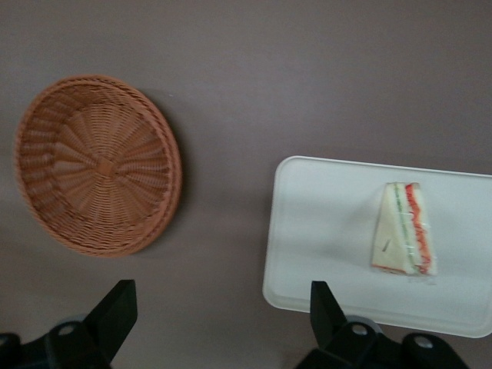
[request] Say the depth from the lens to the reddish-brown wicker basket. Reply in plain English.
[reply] The estimated depth of the reddish-brown wicker basket from the camera is 20.2 in.
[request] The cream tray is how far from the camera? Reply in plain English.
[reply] The camera is separated from the cream tray by 19.4 in.
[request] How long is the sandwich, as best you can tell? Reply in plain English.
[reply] In the real world, the longest dimension of the sandwich is about 5.6 in.
